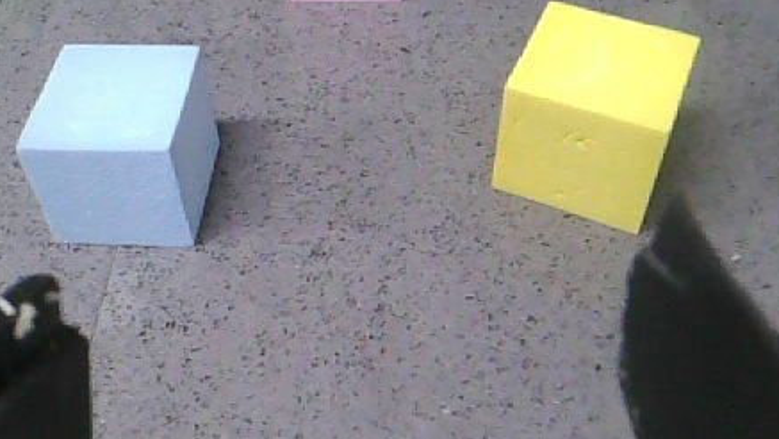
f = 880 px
What's the horizontal offset of the blue block at column 118, row 145 from the tool tip in this view? Answer: Estimate: 83 mm left.
How far is it from the fingertips to the yellow cube? Answer: Close to 240 mm.
